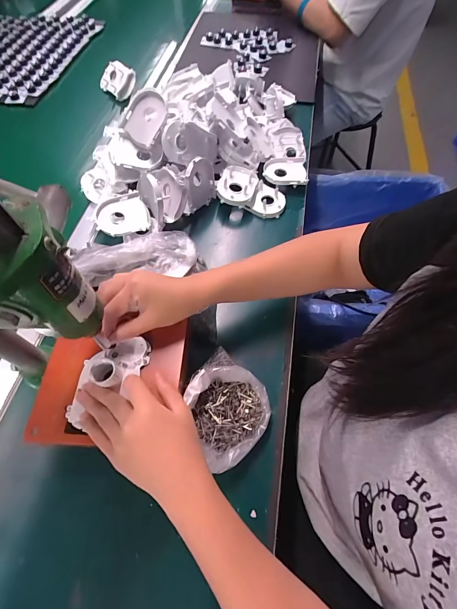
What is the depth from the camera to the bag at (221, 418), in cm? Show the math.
Edge pixels: (265, 388), (204, 453)
Actual span across the view ≈ 10.5 cm
Span in pixels = √((265 − 204)² + (453 − 388)²) = 89 px
Focal length ≈ 310 px
Depth = focal length × actual span ÷ span in pixels = 310 × 10.5 ÷ 89 = 36.6 cm
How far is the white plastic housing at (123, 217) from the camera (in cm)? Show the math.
Edge pixels: (95, 217), (151, 217)
Actual span across the view ≈ 9.4 cm
Span in pixels = 151 − 95 = 56 px
Depth = focal length × actual span ÷ span in pixels = 310 × 9.4 ÷ 56 = 52.0 cm
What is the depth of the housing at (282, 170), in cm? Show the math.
Edge pixels: (262, 172), (307, 173)
Actual span across the view ≈ 8.5 cm
Span in pixels = √((307 − 262)² + (173 − 172)²) = 45 px
Depth = focal length × actual span ÷ span in pixels = 310 × 8.5 ÷ 45 = 58.6 cm
